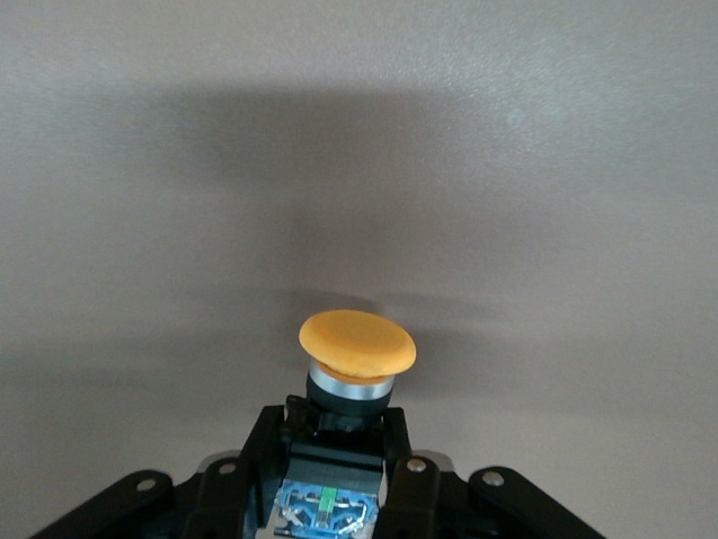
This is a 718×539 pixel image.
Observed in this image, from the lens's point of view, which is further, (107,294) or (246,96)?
(107,294)

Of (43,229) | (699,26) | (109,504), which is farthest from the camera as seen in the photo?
(43,229)

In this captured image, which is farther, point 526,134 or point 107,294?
point 107,294

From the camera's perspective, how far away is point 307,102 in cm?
16.4

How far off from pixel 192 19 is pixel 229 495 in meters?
0.16

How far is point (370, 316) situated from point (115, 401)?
5.55 inches

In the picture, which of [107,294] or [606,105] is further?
[107,294]

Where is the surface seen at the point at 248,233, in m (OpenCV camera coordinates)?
(-0.046, -0.015, 0.182)

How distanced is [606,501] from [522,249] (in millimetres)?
141

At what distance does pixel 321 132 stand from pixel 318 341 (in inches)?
3.10

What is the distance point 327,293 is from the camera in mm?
189

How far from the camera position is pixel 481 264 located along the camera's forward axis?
179 mm

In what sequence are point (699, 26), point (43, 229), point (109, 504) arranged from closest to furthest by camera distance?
point (109, 504) < point (699, 26) < point (43, 229)

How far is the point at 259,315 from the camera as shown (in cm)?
19.4

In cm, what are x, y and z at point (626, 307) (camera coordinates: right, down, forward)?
(11.2, 1.6, 18.1)

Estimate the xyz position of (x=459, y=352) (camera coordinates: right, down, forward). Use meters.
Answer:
(0.044, 0.037, 0.193)

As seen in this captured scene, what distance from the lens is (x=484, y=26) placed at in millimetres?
151

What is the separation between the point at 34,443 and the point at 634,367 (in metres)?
0.30

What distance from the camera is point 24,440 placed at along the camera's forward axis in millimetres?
227

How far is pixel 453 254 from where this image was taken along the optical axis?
0.586 feet

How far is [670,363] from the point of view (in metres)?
0.19

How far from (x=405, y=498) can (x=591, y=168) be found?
0.14 meters

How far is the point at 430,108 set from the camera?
161 mm
